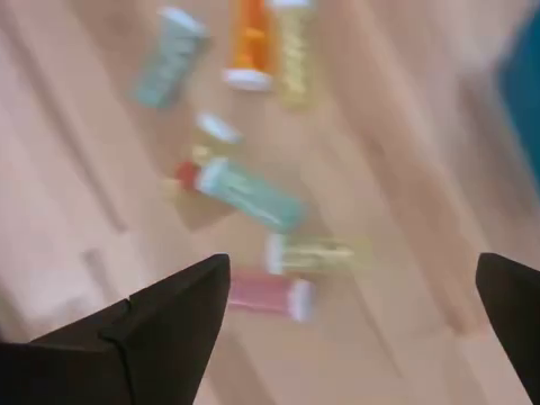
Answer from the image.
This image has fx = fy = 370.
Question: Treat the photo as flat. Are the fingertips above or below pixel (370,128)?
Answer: Below

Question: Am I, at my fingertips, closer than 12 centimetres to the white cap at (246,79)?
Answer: Nope

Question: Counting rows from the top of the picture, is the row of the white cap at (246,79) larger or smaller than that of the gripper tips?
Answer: Smaller

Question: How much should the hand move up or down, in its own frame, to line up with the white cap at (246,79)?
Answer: Up: 4.9 centimetres

